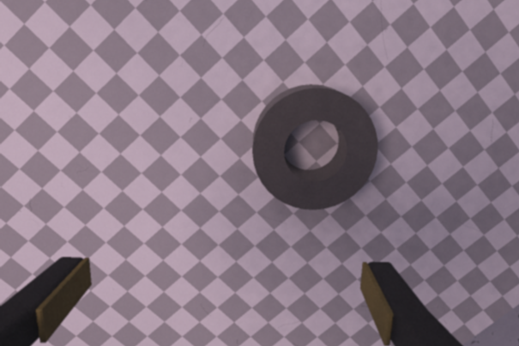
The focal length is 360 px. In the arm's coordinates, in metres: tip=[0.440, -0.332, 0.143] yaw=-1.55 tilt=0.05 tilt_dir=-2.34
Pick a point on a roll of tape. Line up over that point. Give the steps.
Roll of tape: pixel (325, 178)
Going straight down, the gripper lands at: (239, 170)
Offset right in the picture ≈ 0.045 m
Offset up in the picture ≈ 0.002 m
Picture right, in the arm's axes = (cos(yaw), sin(yaw)) = (cos(-1.55), sin(-1.55)) = (0.021, -1.000)
Picture up, in the arm's axes = (-sin(yaw), cos(yaw)) = (1.000, 0.021)
Move = offset right * picture right + offset up * picture up = 0.045 * (0.021, -1.000) + 0.002 * (1.000, 0.021) = (0.003, -0.045) m
New position = tip + move = (0.440, -0.332) + (0.003, -0.045) = (0.443, -0.377) m
Length of the move = sqrt(0.003^2 + (-0.045)^2) = 0.045 m
Lined up to begin with (within 0.02 m)? 0.045 >= 0.02, so no
